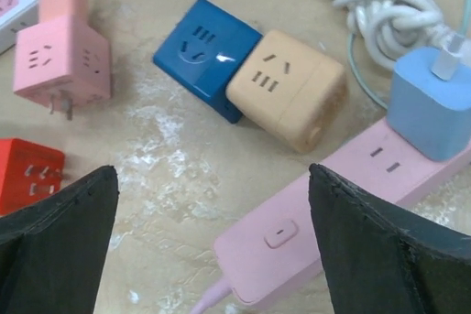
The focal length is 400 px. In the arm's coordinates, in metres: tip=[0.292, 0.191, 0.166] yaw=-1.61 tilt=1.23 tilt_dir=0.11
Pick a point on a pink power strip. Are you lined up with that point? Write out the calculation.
Pink power strip: pixel (267, 253)
Where the gripper would land if lowered straight down: (273, 209)
Error right in the picture ≈ -0.003 m
Error up in the picture ≈ -0.024 m
Picture right, in the arm's axes = (cos(yaw), sin(yaw)) = (cos(-1.61), sin(-1.61)) = (-0.039, -0.999)
Picture up, in the arm's axes = (-sin(yaw), cos(yaw)) = (0.999, -0.039)
Move = error right × picture right + error up × picture up = -0.003 × (-0.039, -0.999) + (-0.024) × (0.999, -0.039) = (-0.024, 0.004) m
Target = tip + move = (0.292, 0.191) + (-0.024, 0.004) = (0.268, 0.195) m
Length of the move = √((-0.024)² + 0.004²) = 0.024 m
Lined up (within 0.02 m)? 0.024 ≥ 0.02, so no
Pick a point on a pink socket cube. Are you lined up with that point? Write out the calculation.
Pink socket cube: pixel (61, 49)
Where the gripper would land if lowered straight down: (273, 209)
Error right in the picture ≈ -0.162 m
Error up in the picture ≈ 0.132 m
Picture right, in the arm's axes = (cos(yaw), sin(yaw)) = (cos(-1.61), sin(-1.61)) = (-0.039, -0.999)
Picture up, in the arm's axes = (-sin(yaw), cos(yaw)) = (0.999, -0.039)
Move = error right × picture right + error up × picture up = -0.162 × (-0.039, -0.999) + 0.132 × (0.999, -0.039) = (0.138, 0.157) m
Target = tip + move = (0.292, 0.191) + (0.138, 0.157) = (0.430, 0.348) m
Length of the move = √(0.138² + 0.157²) = 0.209 m
Lined up (within 0.02 m)? 0.209 ≥ 0.02, so no
